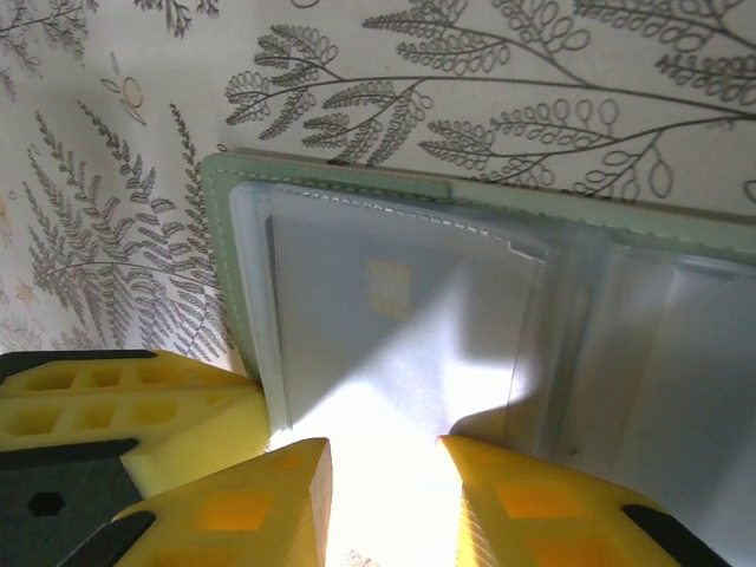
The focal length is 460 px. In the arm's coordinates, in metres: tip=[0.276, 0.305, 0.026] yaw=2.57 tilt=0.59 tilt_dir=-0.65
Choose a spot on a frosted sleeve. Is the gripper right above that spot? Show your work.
Frosted sleeve: pixel (390, 331)
Where the gripper would land: (413, 428)
Offset right in the picture ≈ -0.006 m
Offset up in the picture ≈ 0.024 m
Picture right, in the arm's axes = (cos(yaw), sin(yaw)) = (cos(2.57), sin(2.57)) = (-0.841, 0.541)
Picture up, in the arm's axes = (-sin(yaw), cos(yaw)) = (-0.541, -0.841)
Move = offset right × picture right + offset up × picture up = -0.006 × (-0.841, 0.541) + 0.024 × (-0.541, -0.841) = (-0.008, -0.023) m
Target = tip + move = (0.276, 0.305) + (-0.008, -0.023) = (0.268, 0.282) m
Distance to move = √((-0.008)² + (-0.023)²) = 0.024 m
Lined up (within 0.02 m)? 0.024 ≥ 0.02, so no
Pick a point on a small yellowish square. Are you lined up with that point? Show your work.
Small yellowish square: pixel (388, 287)
Where the gripper would land: (413, 428)
Offset right in the picture ≈ -0.006 m
Offset up in the picture ≈ 0.033 m
Picture right, in the arm's axes = (cos(yaw), sin(yaw)) = (cos(2.57), sin(2.57)) = (-0.841, 0.541)
Picture up, in the arm's axes = (-sin(yaw), cos(yaw)) = (-0.541, -0.841)
Move = offset right × picture right + offset up × picture up = -0.006 × (-0.841, 0.541) + 0.033 × (-0.541, -0.841) = (-0.013, -0.031) m
Target = tip + move = (0.276, 0.305) + (-0.013, -0.031) = (0.263, 0.274) m
Distance to move = √((-0.013)² + (-0.031)²) = 0.034 m
Lined up (within 0.02 m)? 0.034 ≥ 0.02, so no
